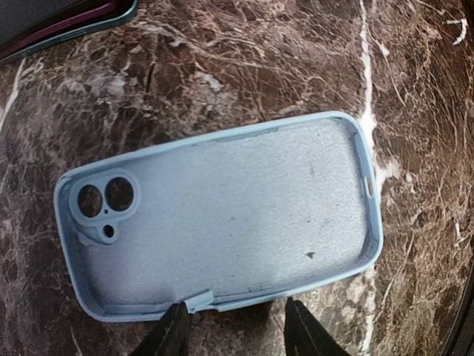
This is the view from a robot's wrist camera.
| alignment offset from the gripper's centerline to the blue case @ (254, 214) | Right: 0.8 centimeters, up: 2.7 centimeters |
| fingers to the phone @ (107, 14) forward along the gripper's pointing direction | 8.1 centimeters |
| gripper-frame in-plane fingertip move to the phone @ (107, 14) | Left: 7.5 centimeters, up: 12.8 centimeters |
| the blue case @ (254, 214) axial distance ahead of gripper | 3.3 centimeters |
